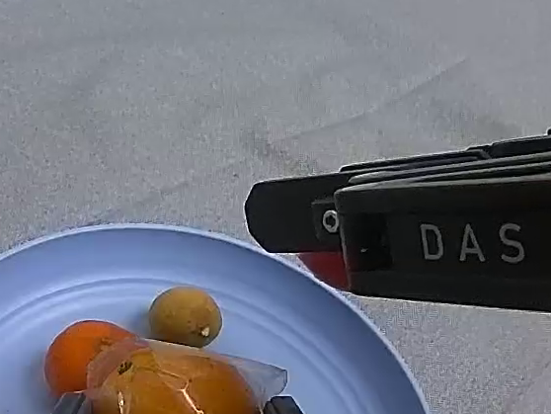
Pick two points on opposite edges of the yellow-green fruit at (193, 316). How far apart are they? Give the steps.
Physical span ≈ 2.8 cm
Endpoints: (148, 316), (220, 316)
Apparent span = 220 − 148 = 72 px
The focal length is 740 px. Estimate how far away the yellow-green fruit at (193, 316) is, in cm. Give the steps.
Depth = focal length × physical span ÷ apparent span = 740 × 2.8 ÷ 72 = 28.8 cm
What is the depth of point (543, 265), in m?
0.096
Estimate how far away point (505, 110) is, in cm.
48.5
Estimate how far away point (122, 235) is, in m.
0.303
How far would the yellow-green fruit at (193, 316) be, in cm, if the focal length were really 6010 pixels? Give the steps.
Depth = focal length × physical span ÷ apparent span = 6010 × 2.8 ÷ 72 = 233.7 cm
